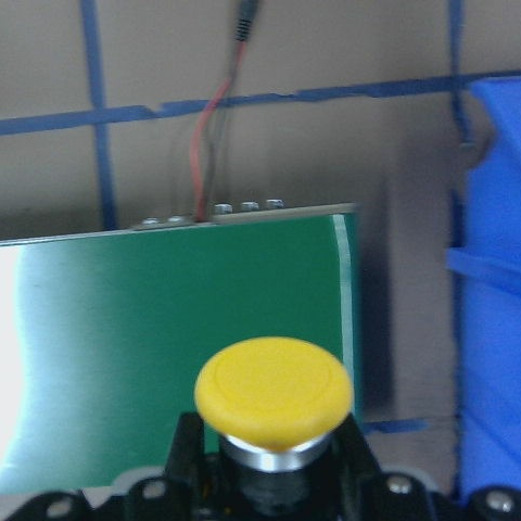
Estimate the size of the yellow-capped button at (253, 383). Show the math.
True size ~ 3.9 cm
Endpoints: (203, 367), (346, 415)
Size in pixels = sqrt((346 - 203)**2 + (415 - 367)**2) = 151 px
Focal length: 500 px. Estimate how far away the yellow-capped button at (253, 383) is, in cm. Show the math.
Depth = focal length * true size / size in pixels = 500 * 3.9 / 151 = 12.9 cm
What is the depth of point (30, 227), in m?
0.348
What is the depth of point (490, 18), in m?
0.326
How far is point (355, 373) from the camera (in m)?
0.293
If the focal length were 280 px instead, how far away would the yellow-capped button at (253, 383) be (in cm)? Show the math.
Depth = focal length * true size / size in pixels = 280 * 3.9 / 151 = 7.2 cm
